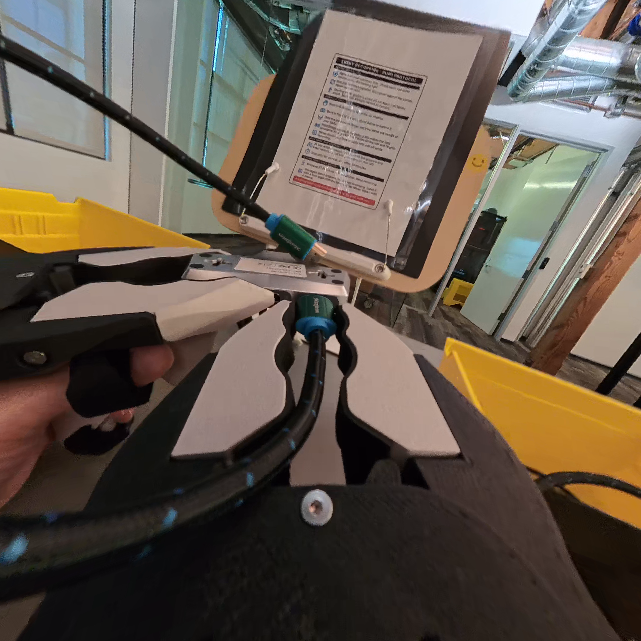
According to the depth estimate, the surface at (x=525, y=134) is 3.1 m from the camera.
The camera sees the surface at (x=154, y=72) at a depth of 2.5 m.
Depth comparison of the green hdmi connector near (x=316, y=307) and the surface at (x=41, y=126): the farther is the surface at (x=41, y=126).
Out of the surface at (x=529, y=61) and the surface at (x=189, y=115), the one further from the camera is the surface at (x=189, y=115).
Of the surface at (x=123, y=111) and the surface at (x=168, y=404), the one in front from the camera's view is the surface at (x=168, y=404).
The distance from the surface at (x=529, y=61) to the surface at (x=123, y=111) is 3.5 m.
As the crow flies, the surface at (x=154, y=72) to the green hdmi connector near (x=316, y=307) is 3.7 m.
